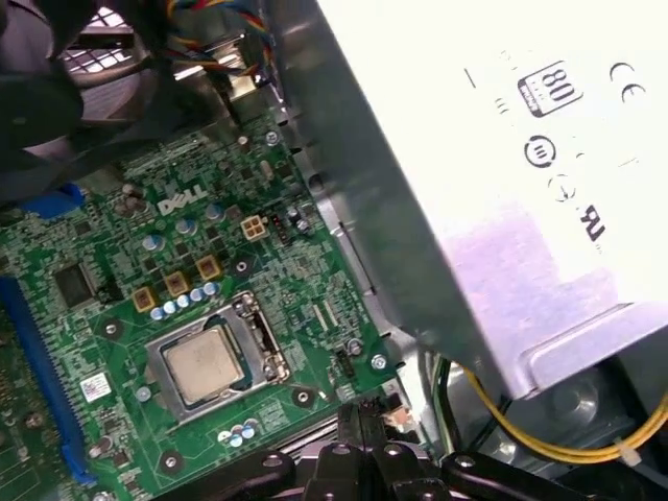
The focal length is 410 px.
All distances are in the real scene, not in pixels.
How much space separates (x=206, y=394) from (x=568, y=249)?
0.607ft

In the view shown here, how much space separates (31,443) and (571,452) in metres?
0.227

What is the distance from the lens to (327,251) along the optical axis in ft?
0.724

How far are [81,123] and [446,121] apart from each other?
0.135 m

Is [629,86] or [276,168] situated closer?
[629,86]

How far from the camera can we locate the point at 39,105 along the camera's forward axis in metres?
0.123

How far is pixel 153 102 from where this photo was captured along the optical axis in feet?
0.508

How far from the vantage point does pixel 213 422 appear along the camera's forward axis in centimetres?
21.3

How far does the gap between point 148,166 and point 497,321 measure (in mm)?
204

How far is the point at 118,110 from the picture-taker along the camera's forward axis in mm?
161

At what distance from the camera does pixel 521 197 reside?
8.0 centimetres

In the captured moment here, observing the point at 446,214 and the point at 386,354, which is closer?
the point at 446,214

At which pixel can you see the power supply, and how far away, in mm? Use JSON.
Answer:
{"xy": [501, 157], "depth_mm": 80}

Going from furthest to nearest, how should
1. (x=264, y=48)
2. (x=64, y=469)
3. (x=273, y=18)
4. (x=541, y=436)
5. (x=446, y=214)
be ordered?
(x=541, y=436), (x=64, y=469), (x=264, y=48), (x=273, y=18), (x=446, y=214)

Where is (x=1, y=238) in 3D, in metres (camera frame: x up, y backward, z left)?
(0.009, -0.217, 0.177)

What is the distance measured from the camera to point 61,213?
0.713 feet

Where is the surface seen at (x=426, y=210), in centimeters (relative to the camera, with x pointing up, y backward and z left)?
(0.9, -8.0, -1.8)

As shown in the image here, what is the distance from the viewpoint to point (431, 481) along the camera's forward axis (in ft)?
0.301
